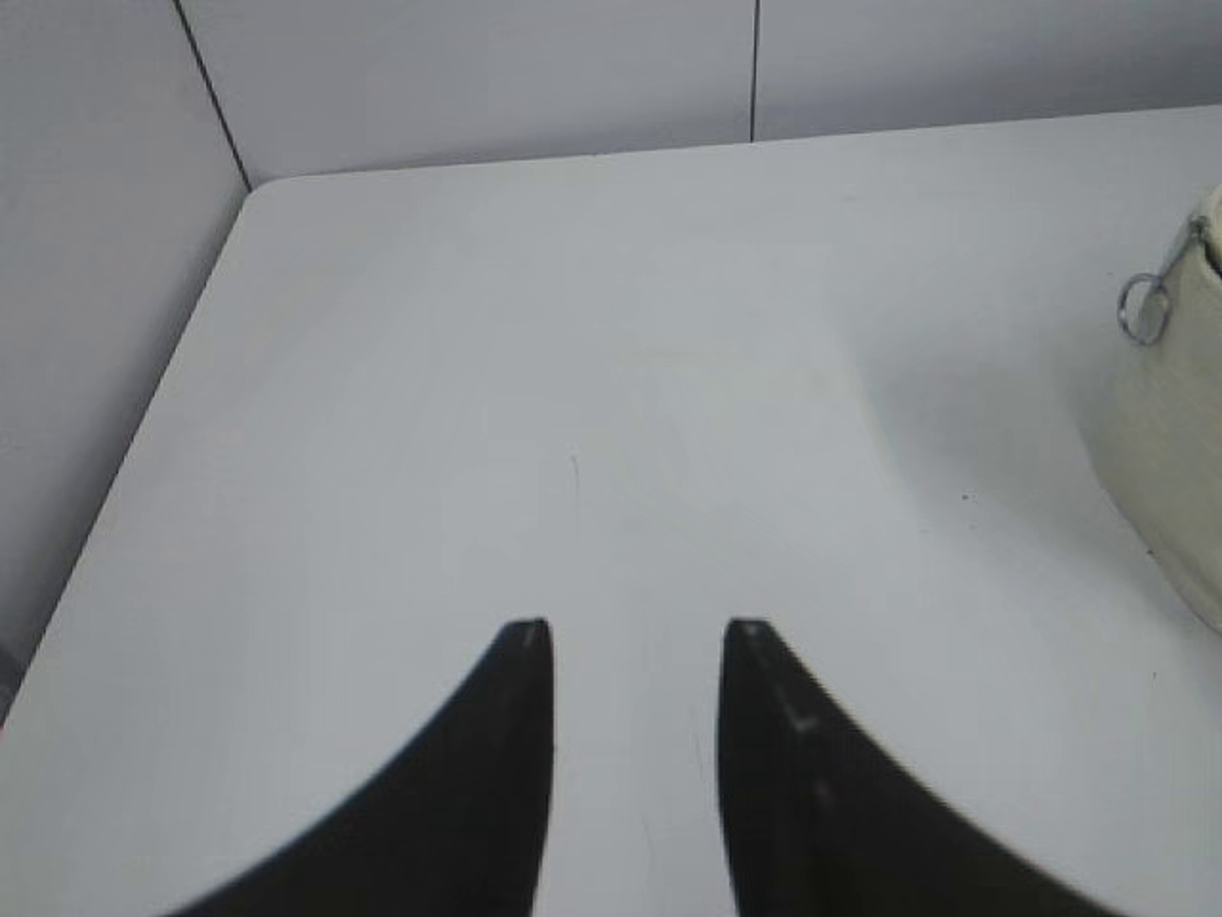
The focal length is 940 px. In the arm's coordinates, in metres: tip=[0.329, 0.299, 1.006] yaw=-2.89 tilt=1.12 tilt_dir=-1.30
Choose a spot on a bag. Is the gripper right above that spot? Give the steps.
Bag: at (1175, 409)
Going straight down, the gripper lands: below the image
Gap right in the image ≈ 0.215 m
Gap up in the image ≈ 0.211 m
Image right, in the arm's axes = (cos(yaw), sin(yaw)) = (cos(-2.89), sin(-2.89)) = (-0.969, -0.249)
Image up, in the arm's axes = (-sin(yaw), cos(yaw)) = (0.249, -0.969)
Move = gap right * image right + gap up * image up = 0.215 * (-0.969, -0.249) + 0.211 * (0.249, -0.969) = (-0.156, -0.258) m
Goal = tip + move = (0.329, 0.299) + (-0.156, -0.258) = (0.173, 0.041) m
Distance to move = sqrt((-0.156)^2 + (-0.258)^2) = 0.301 m
Lined up (within 0.02 m)? 0.301 >= 0.02, so no
